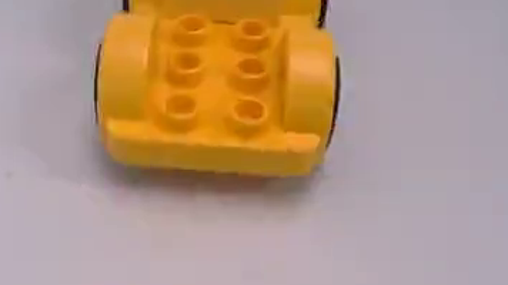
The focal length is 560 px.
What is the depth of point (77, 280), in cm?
12.7
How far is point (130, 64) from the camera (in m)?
0.13
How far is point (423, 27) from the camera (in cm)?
19.6
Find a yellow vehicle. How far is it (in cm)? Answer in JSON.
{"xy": [216, 66], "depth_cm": 14.0}
